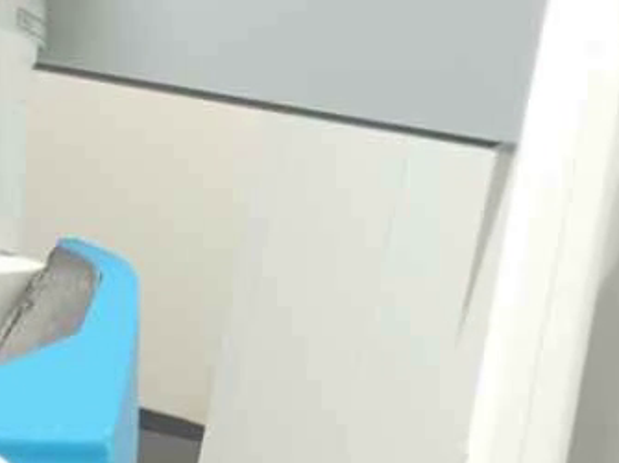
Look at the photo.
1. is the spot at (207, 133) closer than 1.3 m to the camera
yes
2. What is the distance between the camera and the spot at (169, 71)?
approximately 18.7 cm
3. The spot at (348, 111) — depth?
approximately 18.5 cm
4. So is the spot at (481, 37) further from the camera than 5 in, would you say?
yes
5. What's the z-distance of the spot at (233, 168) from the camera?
approximately 100.3 cm
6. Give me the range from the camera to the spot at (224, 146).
approximately 100.0 cm
